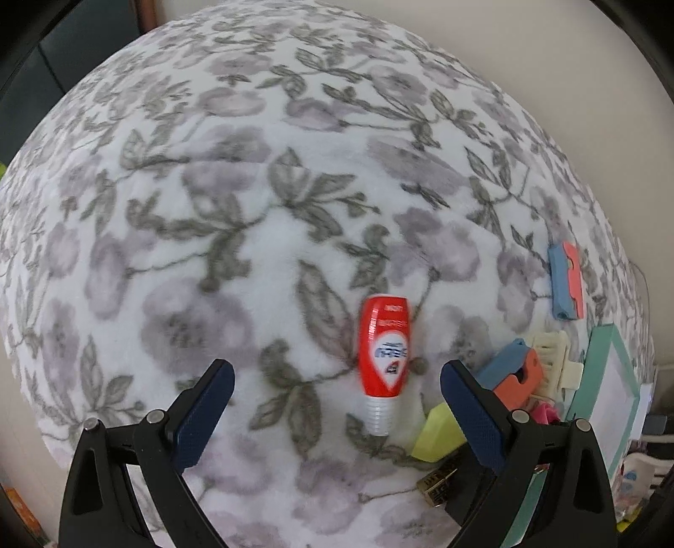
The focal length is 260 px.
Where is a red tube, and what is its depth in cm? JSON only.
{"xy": [383, 358], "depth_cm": 12.2}
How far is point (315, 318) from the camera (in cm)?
13.9
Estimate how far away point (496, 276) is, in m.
0.162
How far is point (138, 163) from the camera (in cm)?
14.1
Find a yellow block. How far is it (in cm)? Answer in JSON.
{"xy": [438, 430], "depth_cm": 12.6}
